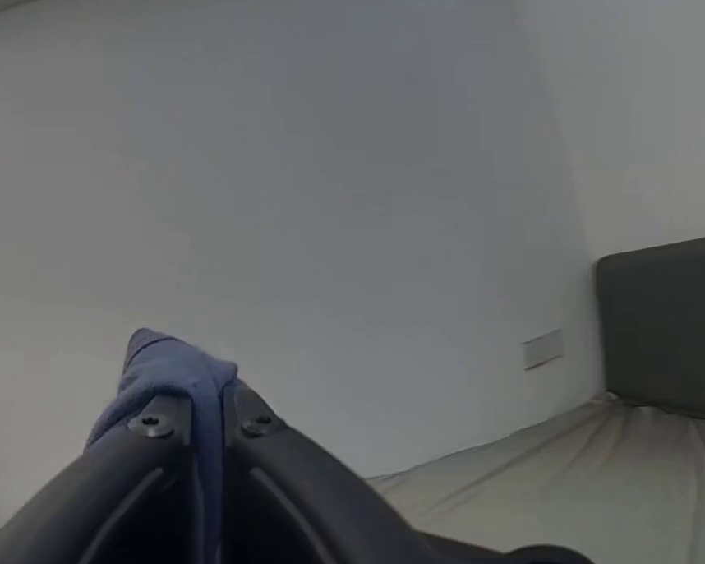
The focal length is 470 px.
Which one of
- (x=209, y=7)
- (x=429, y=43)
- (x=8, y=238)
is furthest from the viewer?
(x=429, y=43)

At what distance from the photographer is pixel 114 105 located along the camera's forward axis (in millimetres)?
1276

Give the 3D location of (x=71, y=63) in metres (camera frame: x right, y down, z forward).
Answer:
(-0.922, -0.729, 1.239)

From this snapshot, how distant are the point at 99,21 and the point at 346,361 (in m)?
1.42

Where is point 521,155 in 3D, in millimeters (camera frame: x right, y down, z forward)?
(623, -416, 1600)

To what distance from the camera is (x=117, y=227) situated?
1.28m

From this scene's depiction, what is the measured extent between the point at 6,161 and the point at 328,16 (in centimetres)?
123.5

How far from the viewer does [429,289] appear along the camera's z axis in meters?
1.50

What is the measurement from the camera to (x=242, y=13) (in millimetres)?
1384

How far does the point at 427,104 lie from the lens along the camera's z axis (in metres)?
1.52

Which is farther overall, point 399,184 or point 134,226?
point 399,184

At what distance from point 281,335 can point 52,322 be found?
711 mm

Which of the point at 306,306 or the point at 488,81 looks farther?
the point at 488,81

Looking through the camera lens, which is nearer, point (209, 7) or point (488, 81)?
point (209, 7)

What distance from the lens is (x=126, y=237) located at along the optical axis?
128.2 centimetres

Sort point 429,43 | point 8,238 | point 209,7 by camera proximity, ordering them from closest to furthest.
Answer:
1. point 8,238
2. point 209,7
3. point 429,43

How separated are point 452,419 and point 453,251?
539 mm

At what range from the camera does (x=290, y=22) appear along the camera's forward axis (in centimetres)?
142.0

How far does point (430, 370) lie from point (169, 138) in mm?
1107

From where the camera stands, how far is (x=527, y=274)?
1.59 m

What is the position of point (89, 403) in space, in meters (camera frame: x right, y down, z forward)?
(-0.768, 0.405, 1.248)

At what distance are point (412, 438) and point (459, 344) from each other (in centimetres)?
32.8

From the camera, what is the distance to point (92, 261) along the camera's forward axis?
125.7 centimetres
